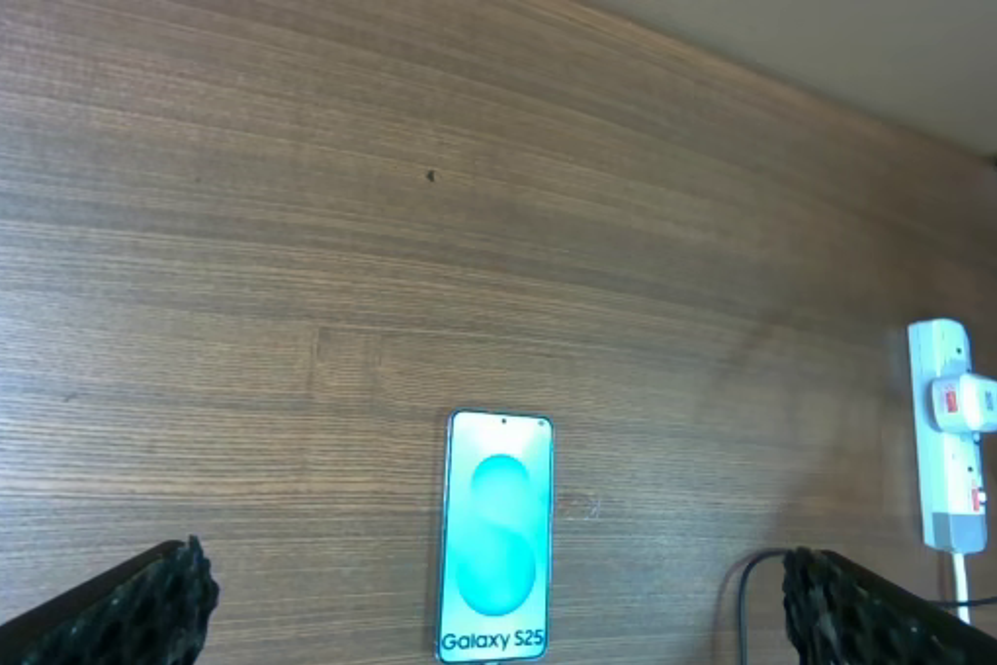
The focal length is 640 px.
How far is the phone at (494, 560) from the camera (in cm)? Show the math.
Physical span ≈ 14.3 cm
Edge pixels: (491, 661), (500, 413)
Span in the image = √((500 - 491)² + (661 - 413)²) = 248 px
Depth = focal length · physical span / span in the image = 640 · 14.3 / 248 = 36.9 cm
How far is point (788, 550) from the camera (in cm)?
48.1
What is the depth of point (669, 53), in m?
0.517
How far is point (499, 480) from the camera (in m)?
0.385
